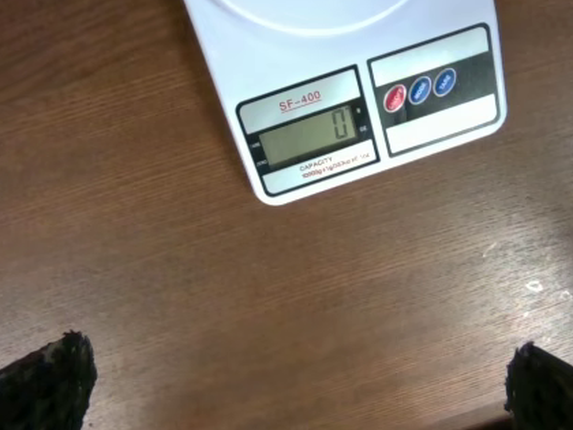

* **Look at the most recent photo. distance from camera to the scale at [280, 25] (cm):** 21.6
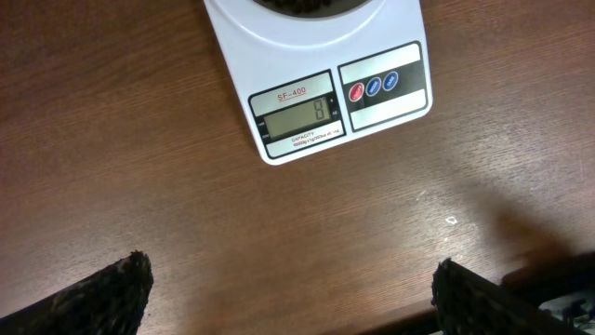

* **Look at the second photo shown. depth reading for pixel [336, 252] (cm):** 30.1
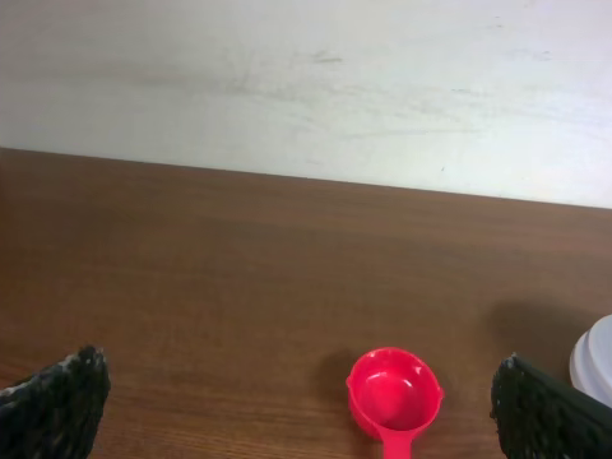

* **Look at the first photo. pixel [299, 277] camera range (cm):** 28.6
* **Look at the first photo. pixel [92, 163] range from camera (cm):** 26.1
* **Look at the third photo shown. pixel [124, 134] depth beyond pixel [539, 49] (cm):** 12.1
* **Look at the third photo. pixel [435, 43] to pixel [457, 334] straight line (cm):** 37.2
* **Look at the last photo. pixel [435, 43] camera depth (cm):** 52.6
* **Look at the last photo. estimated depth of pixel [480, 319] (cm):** 36.9
